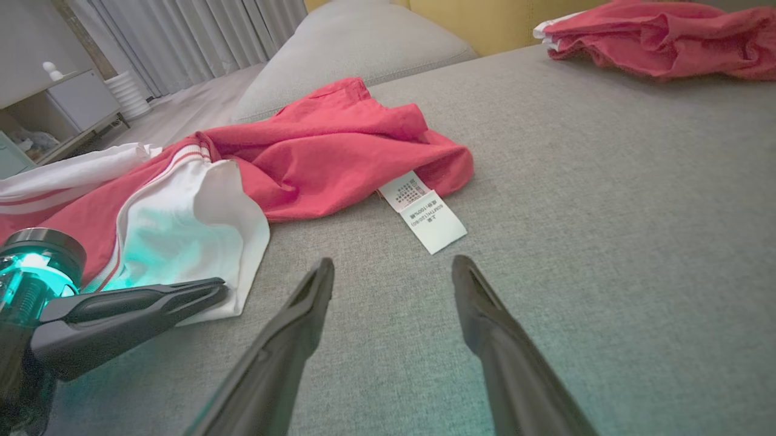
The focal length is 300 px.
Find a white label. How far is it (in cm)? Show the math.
Location: (434, 224)
Edge pixels: (416, 235), (450, 209)
Apparent size = √((450 - 416)² + (235 - 209)²) = 43 px
Physical size ≈ 2.5 cm
Depth = focal length · physical size / apparent size = 300 · 2.5 / 43 = 17.4 cm
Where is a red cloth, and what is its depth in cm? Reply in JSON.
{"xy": [664, 40], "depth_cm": 20.0}
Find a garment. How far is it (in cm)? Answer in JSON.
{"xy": [168, 226], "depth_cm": 17.9}
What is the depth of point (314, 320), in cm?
8.4
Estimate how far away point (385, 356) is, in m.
0.136
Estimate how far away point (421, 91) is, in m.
0.317
